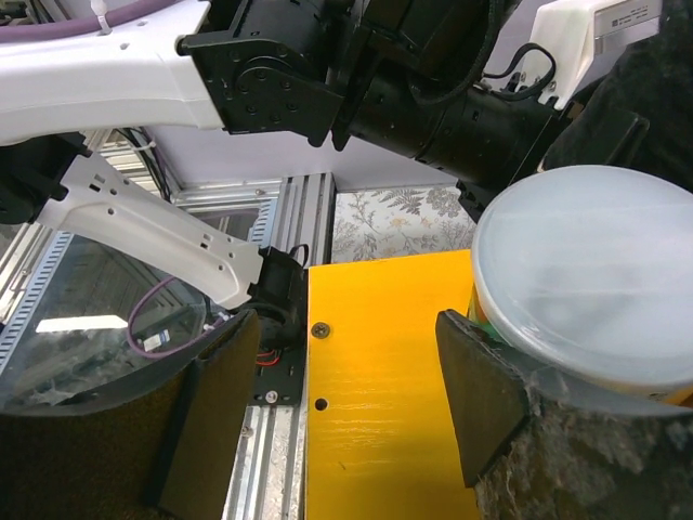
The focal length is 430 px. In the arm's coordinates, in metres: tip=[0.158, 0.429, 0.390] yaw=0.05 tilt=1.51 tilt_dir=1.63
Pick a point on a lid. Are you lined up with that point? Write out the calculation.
Lid: pixel (583, 248)
Going straight down, the gripper lands at: (360, 358)
Error right in the image ≈ 0.067 m
Error up in the image ≈ -0.004 m
Image right, in the arm's axes = (cos(yaw), sin(yaw)) = (cos(0.05), sin(0.05)) = (0.999, 0.050)
Image up, in the arm's axes = (-sin(yaw), cos(yaw)) = (-0.050, 0.999)
Move = error right × image right + error up × image up = 0.067 × (0.999, 0.050) + (-0.004) × (-0.050, 0.999) = (0.067, -0.001) m
Target = tip + move = (0.158, 0.429) + (0.067, -0.001) = (0.225, 0.428) m
Distance to move = √(0.067² + (-0.001)²) = 0.067 m
Lined up (within 0.02 m)? 0.067 ≥ 0.02, so no
